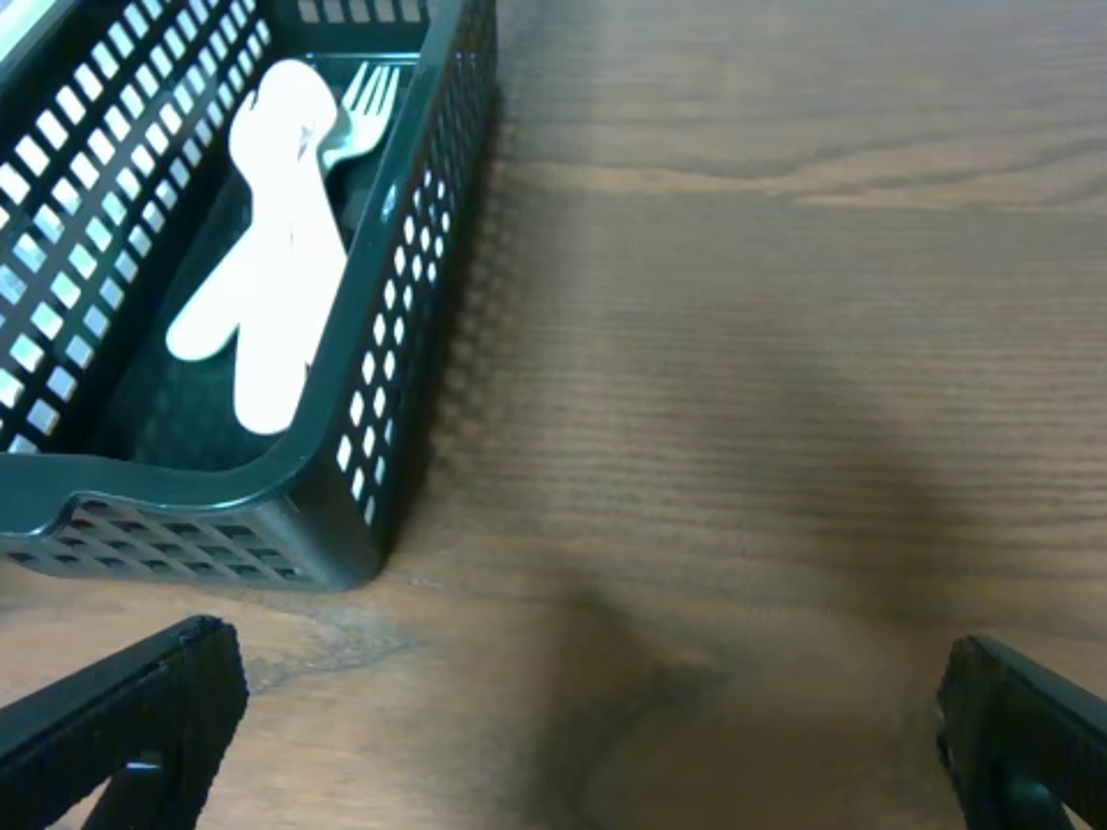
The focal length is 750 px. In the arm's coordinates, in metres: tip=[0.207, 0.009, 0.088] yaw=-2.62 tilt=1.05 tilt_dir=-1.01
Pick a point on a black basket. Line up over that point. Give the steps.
Black basket: at (56, 222)
Spot straight below the gripper: (615, 805)
Offset right in the picture ≈ -0.166 m
Offset up in the picture ≈ 0.149 m
Picture right, in the arm's axes = (cos(yaw), sin(yaw)) = (cos(-2.62), sin(-2.62)) = (-0.867, -0.498)
Picture up, in the arm's axes = (-sin(yaw), cos(yaw)) = (0.498, -0.867)
Move = offset right × picture right + offset up × picture up = -0.166 × (-0.867, -0.498) + 0.149 × (0.498, -0.867) = (0.218, -0.047) m
New position = tip + move = (0.207, 0.009) + (0.218, -0.047) = (0.425, -0.038) m
Length of the move = √(0.218² + (-0.047)²) = 0.223 m
Lined up before the move (within 0.02 m)? 0.223 ≥ 0.02, so no
